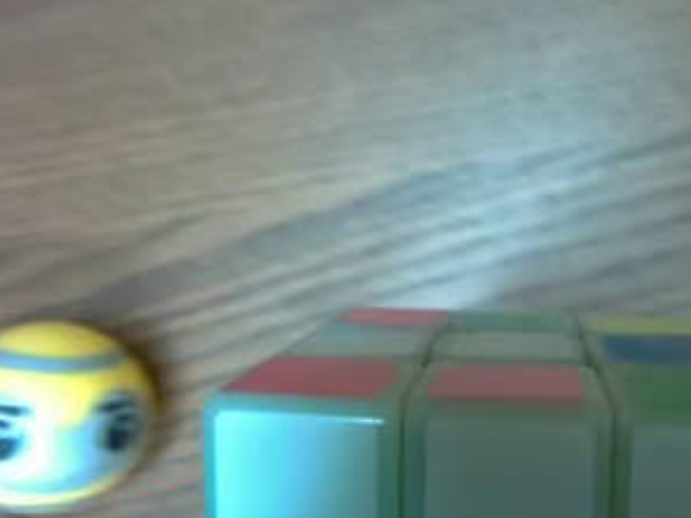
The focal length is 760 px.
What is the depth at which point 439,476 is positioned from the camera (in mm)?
67

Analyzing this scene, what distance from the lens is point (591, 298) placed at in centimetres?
24.7

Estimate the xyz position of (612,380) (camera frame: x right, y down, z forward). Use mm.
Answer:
(28, 13, 75)

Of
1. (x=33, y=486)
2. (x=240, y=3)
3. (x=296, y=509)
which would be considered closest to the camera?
(x=296, y=509)

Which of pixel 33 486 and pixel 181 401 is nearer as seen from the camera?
pixel 33 486

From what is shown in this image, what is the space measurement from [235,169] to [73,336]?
0.247 feet

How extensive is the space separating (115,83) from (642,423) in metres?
0.262

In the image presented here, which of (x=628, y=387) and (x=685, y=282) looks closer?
(x=628, y=387)

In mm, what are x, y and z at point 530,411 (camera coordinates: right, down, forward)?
(16, 13, 65)

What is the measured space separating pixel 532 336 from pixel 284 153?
0.610ft

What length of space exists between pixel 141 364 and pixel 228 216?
6.0 cm

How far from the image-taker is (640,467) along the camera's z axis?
0.204 feet

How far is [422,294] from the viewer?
26.1 centimetres

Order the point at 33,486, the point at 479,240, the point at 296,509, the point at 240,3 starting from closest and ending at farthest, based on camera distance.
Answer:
1. the point at 296,509
2. the point at 33,486
3. the point at 479,240
4. the point at 240,3

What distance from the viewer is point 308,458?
0.070 meters

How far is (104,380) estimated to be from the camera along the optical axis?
0.803 feet

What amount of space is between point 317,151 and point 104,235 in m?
0.082

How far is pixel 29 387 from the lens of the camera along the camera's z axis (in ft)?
0.769

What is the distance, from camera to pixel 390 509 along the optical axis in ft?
0.223

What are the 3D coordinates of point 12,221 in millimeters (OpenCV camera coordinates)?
(-115, -13, 298)

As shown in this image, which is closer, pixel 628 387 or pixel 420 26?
pixel 628 387

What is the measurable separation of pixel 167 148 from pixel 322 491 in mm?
231

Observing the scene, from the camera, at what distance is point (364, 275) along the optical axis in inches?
10.48
